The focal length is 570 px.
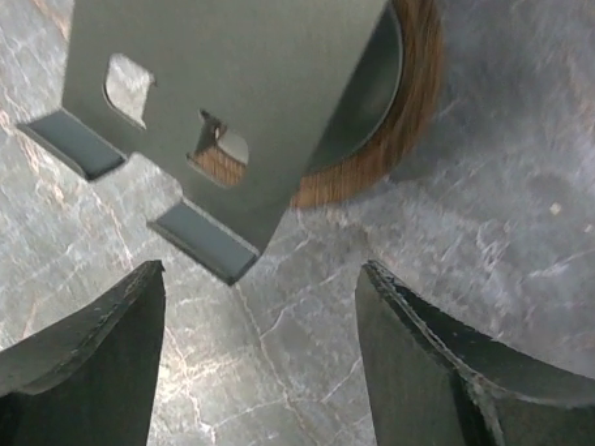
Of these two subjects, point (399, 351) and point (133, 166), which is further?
point (133, 166)

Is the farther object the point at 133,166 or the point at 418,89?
the point at 133,166

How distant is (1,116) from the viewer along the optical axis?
20.3 centimetres

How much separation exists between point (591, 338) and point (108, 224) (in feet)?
0.552

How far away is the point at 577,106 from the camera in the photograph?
0.611ft

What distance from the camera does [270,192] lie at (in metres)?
0.127

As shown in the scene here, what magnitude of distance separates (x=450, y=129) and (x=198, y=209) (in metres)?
0.096

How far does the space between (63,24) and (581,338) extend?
0.688 ft

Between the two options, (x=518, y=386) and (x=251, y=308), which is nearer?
(x=518, y=386)

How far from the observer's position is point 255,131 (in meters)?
0.121

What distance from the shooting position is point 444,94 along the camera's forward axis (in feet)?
0.622

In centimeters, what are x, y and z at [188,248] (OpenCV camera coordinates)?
(-2.5, 0.6, 13.0)

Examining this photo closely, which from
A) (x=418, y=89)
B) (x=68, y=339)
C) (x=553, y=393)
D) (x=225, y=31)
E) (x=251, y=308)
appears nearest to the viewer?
(x=553, y=393)

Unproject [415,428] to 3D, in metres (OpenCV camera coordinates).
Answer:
(0.019, 0.033, 0.092)

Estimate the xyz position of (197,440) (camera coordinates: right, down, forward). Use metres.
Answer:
(-0.036, 0.077, 0.201)

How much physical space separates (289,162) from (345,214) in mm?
75

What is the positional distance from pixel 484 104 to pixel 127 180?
126 millimetres

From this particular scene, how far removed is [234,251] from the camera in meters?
0.135

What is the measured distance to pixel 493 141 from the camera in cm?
18.9

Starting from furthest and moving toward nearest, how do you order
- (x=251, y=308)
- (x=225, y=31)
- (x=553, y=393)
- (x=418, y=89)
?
(x=251, y=308)
(x=418, y=89)
(x=225, y=31)
(x=553, y=393)

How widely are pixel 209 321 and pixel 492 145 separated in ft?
0.372

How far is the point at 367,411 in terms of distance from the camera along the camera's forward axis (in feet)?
0.642

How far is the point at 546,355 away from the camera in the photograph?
190mm
